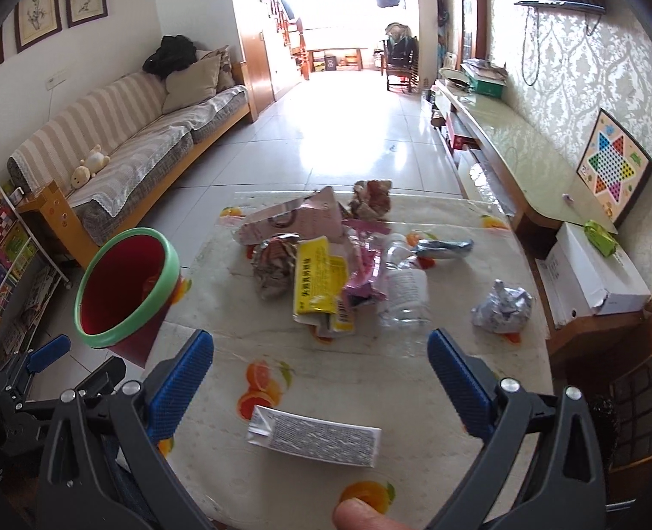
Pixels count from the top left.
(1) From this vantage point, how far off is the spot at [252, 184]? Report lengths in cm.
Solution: 132.8 centimetres
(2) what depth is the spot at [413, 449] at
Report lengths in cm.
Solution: 20.4 centimetres
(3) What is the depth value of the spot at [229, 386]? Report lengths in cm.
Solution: 26.2 centimetres
